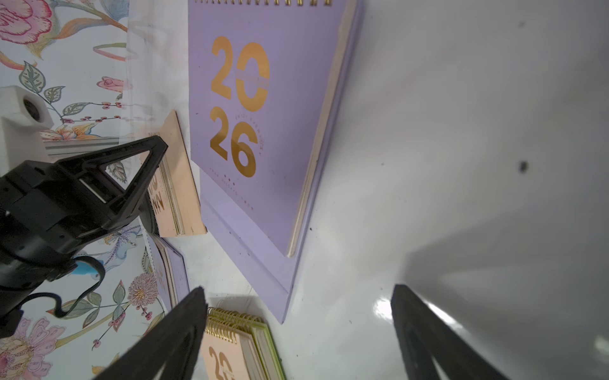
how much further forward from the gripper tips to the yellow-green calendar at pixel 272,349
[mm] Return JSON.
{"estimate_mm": 47}
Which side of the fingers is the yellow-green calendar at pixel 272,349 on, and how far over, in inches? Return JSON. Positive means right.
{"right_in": -0.9}
